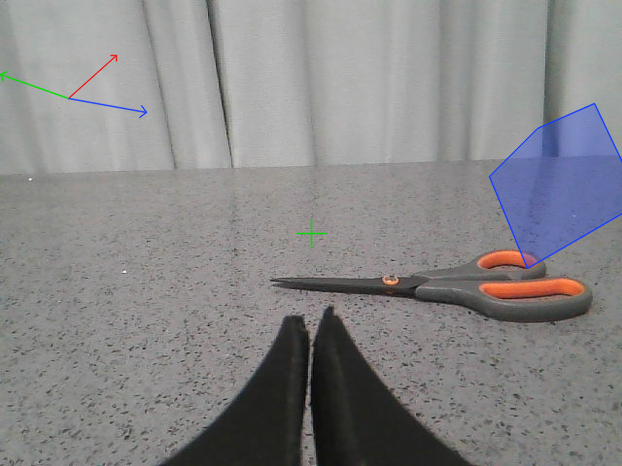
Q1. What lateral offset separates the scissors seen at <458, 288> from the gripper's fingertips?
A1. 9.5 cm right

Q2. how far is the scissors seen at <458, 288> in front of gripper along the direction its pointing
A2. 16.9 cm

